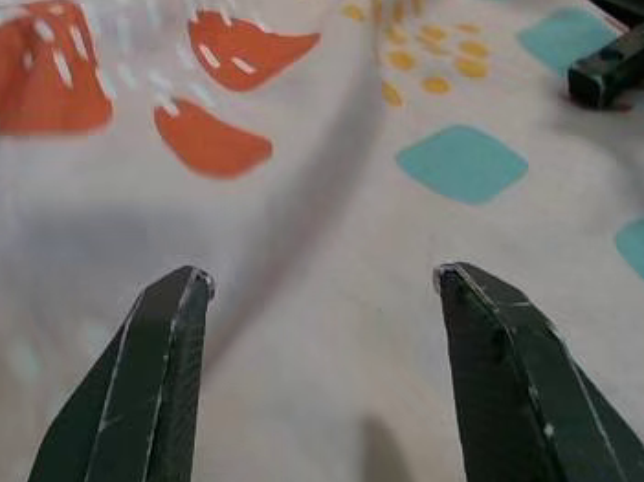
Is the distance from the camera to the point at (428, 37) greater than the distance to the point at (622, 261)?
yes
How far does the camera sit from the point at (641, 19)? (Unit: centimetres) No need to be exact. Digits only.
23
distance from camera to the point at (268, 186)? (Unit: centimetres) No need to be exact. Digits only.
15
